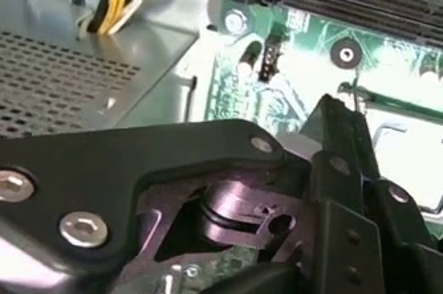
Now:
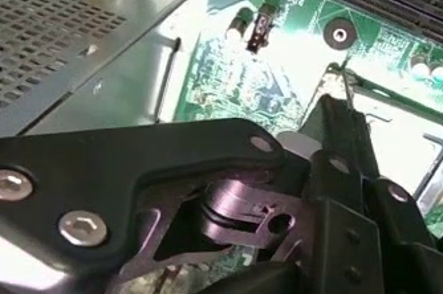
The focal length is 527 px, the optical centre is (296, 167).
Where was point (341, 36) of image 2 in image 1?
[348, 55]
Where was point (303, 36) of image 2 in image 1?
[311, 60]
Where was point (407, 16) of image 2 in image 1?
[408, 28]
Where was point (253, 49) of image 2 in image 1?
[265, 79]
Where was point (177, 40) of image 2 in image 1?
[193, 79]
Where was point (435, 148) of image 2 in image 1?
out of view
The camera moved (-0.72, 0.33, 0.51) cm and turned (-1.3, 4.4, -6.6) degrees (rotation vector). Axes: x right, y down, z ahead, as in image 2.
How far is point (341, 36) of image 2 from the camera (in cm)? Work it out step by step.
Same point in image 1: (348, 55)
Lens distortion: small
Without the rotation = (348, 55) rotated by (1.3, -4.4, 6.6) degrees = (321, 48)
Parallax in x = 321 - 341 = -20 px
Pixels from centre = 321 - 296 = 25 px
Depth = (focal length · move right - pixels from centre · move ahead) / parallax = (527 · (-0.72) - 25 · 0.51) / (-20) = (-379.44 - 12.75) / (-20) = -392.19 / (-20) = 19.6 cm
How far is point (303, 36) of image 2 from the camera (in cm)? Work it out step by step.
Same point in image 1: (311, 60)
Lens distortion: small
Without the rotation = (311, 60) rotated by (1.3, -4.4, 6.6) degrees = (284, 48)
Parallax in x = 284 - 303 = -19 px
Pixels from centre = 284 - 296 = -12 px
Depth = (focal length · move right - pixels from centre · move ahead) / parallax = (527 · (-0.72) - (-12) · 0.51) / (-19) = (-379.44 - (-6.12)) / (-19) = -373.32 / (-19) = 19.6 cm
